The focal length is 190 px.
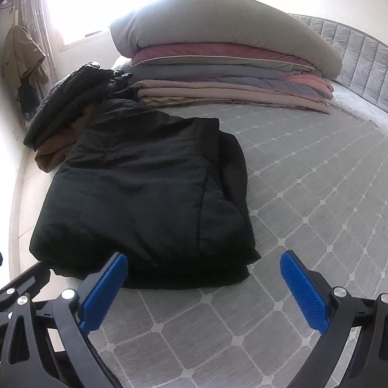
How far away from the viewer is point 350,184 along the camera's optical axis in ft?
0.830

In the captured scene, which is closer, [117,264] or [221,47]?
[117,264]

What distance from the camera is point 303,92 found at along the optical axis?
56.6 centimetres

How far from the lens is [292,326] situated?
0.416ft

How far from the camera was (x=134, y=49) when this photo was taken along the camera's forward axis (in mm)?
497

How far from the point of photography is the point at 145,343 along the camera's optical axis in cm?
12.7

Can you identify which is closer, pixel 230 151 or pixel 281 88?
pixel 230 151

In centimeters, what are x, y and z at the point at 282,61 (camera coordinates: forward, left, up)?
(52.4, -32.3, 50.6)

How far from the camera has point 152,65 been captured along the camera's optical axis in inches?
20.89

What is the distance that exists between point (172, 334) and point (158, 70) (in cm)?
68.8

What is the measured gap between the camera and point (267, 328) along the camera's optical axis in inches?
5.15

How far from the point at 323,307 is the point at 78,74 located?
528 mm

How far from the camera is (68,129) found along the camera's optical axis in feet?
1.201

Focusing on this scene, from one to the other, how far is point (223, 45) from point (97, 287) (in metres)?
0.721

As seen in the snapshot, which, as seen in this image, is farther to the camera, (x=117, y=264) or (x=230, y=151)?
(x=230, y=151)

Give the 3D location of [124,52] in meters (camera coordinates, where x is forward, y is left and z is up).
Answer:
(0.497, 0.253, 0.506)

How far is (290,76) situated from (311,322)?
2.555 ft

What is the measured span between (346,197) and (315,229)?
11.2cm

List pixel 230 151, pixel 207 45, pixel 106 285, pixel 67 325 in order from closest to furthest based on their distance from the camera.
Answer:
1. pixel 67 325
2. pixel 106 285
3. pixel 230 151
4. pixel 207 45

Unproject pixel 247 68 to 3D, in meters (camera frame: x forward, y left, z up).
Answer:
(0.548, -0.184, 0.450)

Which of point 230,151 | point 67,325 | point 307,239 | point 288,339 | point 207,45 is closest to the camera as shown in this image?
point 67,325

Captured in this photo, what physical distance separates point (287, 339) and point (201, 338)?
0.081m

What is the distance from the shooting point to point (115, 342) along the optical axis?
4.88 inches
